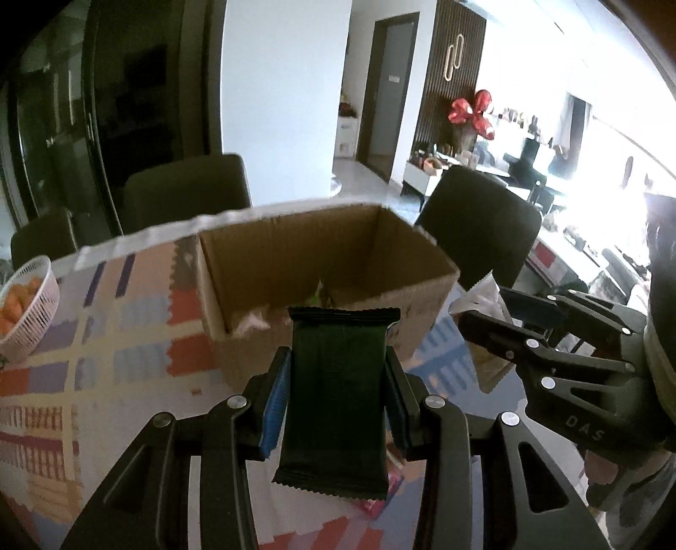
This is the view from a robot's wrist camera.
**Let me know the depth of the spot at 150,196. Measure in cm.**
54.7

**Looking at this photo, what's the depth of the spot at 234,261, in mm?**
282

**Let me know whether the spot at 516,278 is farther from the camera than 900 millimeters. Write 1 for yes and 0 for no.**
0

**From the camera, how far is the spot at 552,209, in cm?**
247.1

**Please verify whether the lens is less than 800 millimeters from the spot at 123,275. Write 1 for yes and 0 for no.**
1

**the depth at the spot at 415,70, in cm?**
177.3

